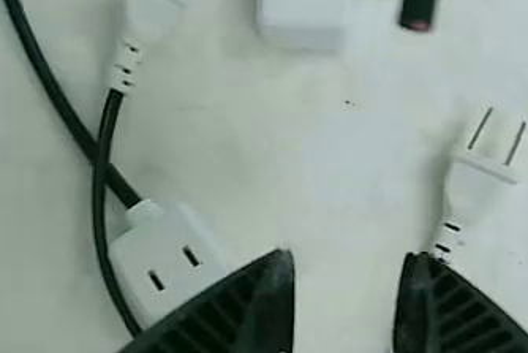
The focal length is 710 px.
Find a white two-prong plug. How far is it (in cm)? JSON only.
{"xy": [479, 176], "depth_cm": 22.2}
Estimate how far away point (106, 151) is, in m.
0.221
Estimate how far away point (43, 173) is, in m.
0.227
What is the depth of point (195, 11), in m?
0.238
